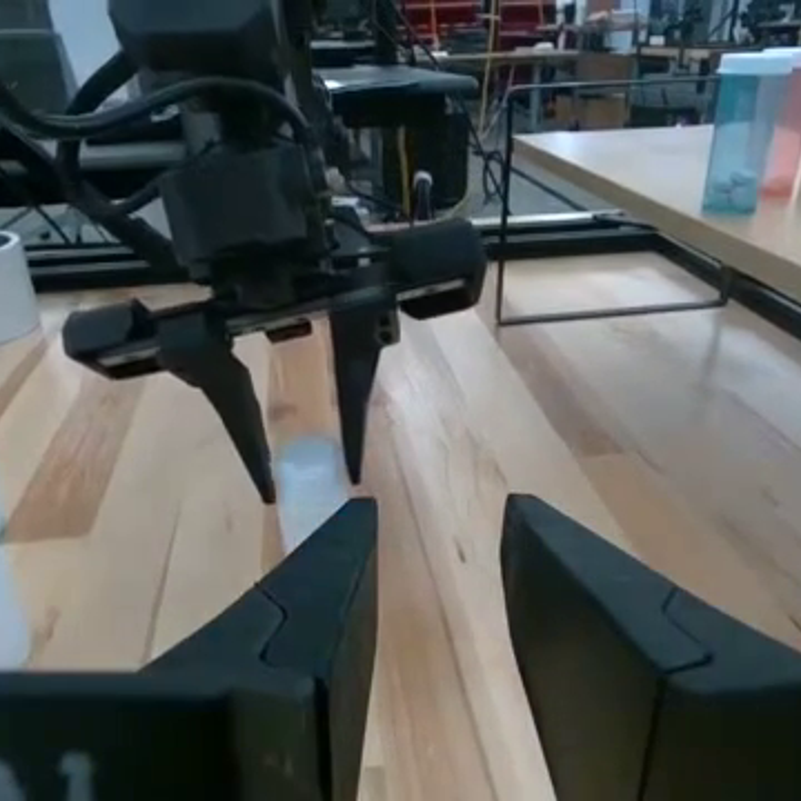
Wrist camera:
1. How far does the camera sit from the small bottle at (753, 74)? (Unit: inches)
Roughly 11.4 in
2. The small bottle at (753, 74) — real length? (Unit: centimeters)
Roughly 6.1 cm
